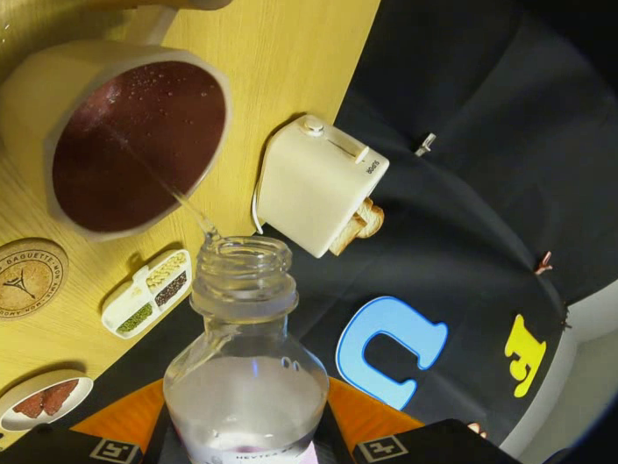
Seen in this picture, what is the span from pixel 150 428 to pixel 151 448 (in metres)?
0.013

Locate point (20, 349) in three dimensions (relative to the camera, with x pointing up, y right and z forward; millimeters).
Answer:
(-129, -276, 148)

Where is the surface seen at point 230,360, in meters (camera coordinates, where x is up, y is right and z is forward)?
(-0.050, -0.025, 0.086)

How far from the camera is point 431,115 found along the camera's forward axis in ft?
2.789

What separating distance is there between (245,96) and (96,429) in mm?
344

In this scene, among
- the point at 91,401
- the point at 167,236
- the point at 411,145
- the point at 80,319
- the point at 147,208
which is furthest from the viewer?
the point at 411,145

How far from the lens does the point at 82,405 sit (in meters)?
0.371

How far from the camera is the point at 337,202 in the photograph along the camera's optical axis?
0.394 meters

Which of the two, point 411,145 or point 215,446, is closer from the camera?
point 215,446

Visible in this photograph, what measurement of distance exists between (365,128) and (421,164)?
0.843ft

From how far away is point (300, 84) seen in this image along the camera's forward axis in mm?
376

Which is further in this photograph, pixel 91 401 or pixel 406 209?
pixel 406 209

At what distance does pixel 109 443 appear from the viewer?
1.91 inches

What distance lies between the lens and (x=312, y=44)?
1.042 feet

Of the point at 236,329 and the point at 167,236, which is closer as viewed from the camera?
the point at 236,329

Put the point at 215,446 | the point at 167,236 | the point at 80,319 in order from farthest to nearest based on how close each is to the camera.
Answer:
the point at 167,236, the point at 80,319, the point at 215,446

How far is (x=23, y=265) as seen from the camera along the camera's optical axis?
131 mm

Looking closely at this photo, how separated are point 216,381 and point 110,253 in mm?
233

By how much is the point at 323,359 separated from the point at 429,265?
1.480 feet

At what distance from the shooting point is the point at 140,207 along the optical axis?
0.105 m

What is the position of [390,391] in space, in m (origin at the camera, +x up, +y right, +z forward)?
(-0.447, 0.231, 0.602)

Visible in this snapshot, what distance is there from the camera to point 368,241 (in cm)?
79.2

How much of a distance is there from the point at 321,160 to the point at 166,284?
0.289 m
